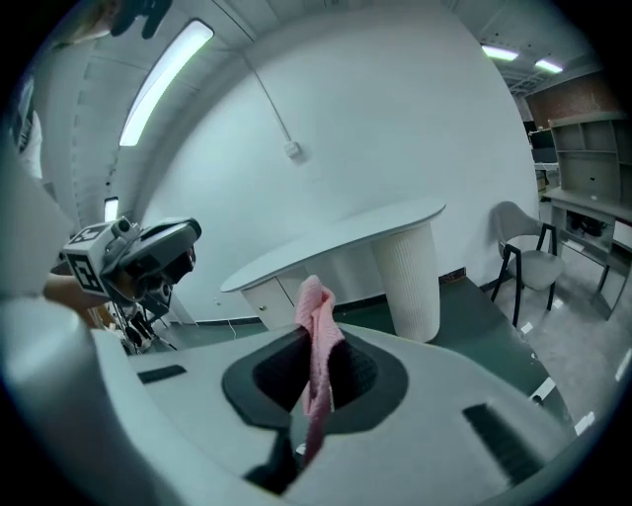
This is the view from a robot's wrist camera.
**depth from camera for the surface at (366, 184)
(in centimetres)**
Roughly 87.8 centimetres.

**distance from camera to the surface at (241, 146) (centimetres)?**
Roughly 93.1 centimetres.

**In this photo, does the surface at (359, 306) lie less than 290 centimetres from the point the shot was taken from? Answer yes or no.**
Yes.

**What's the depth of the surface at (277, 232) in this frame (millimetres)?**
Roughly 1122 millimetres.

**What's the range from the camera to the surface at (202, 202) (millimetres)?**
Roughly 1176 millimetres.

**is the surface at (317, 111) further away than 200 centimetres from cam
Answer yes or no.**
No.

